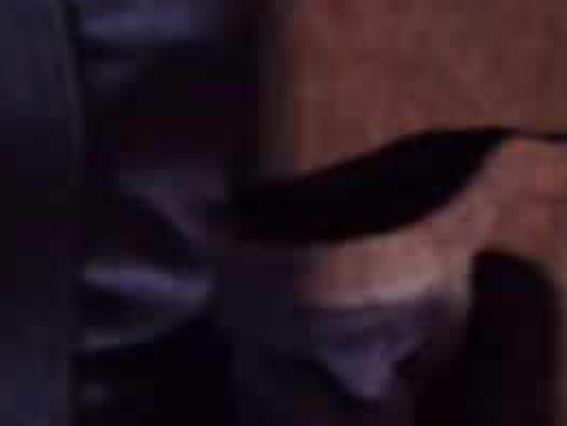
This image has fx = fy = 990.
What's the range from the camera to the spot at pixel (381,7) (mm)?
120 millimetres.
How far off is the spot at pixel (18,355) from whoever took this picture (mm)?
122 millimetres.
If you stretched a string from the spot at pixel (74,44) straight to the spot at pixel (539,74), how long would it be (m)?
0.058 metres.
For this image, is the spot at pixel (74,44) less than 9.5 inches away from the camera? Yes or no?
Yes.
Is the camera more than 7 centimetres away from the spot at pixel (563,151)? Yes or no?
Yes.
